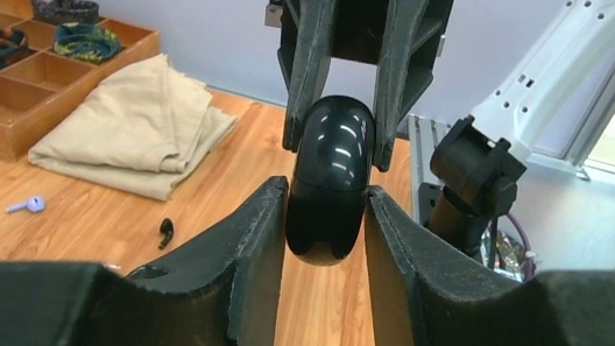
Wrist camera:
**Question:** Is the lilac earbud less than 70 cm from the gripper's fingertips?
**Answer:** yes

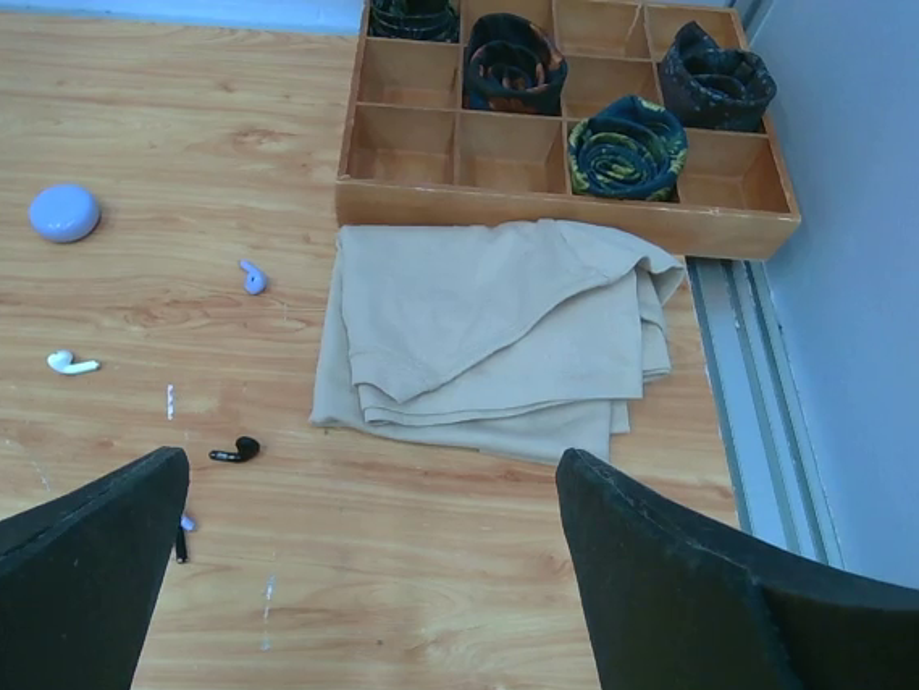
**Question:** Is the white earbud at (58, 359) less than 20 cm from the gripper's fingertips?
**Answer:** no

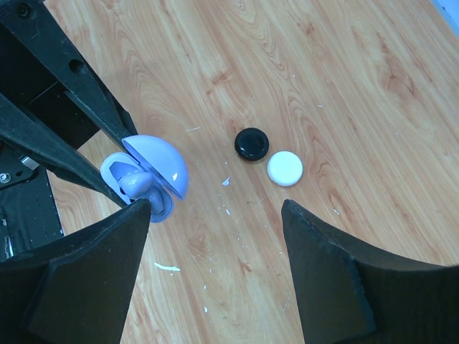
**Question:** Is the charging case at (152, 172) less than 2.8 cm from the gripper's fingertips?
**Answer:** no

